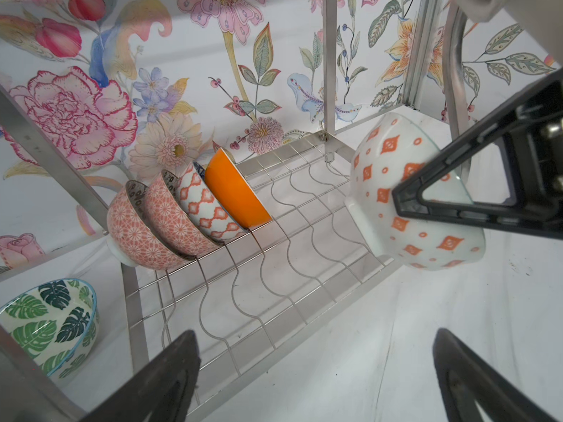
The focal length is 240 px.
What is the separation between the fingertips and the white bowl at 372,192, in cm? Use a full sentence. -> Measured from the fingertips, the white bowl at 372,192 is 8.0 cm away.
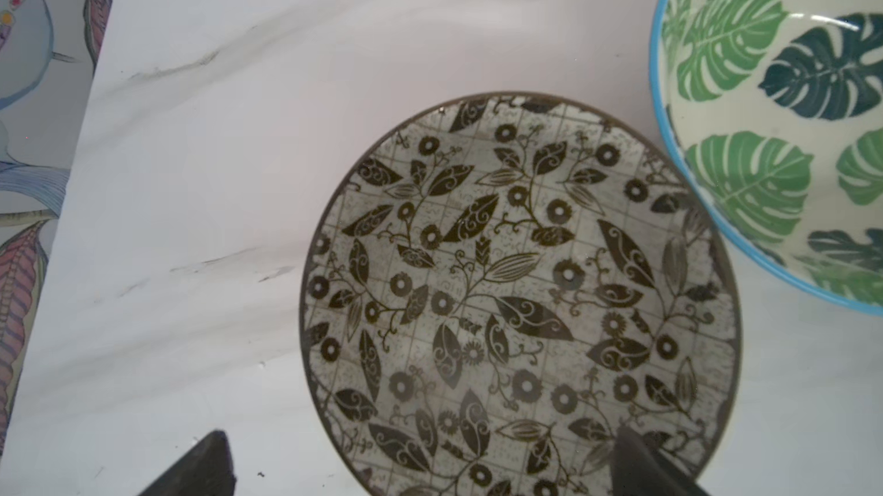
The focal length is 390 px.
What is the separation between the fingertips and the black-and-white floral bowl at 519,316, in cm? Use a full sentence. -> Measured from the fingertips, the black-and-white floral bowl at 519,316 is 7.1 cm away.
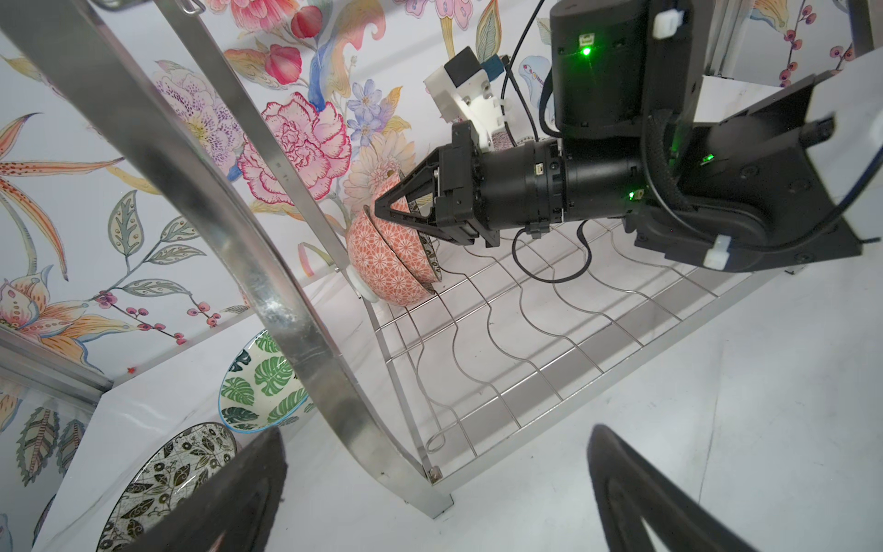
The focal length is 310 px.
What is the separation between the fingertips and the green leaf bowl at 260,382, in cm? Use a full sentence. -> Measured from the fingertips, the green leaf bowl at 260,382 is 33.2 cm away.
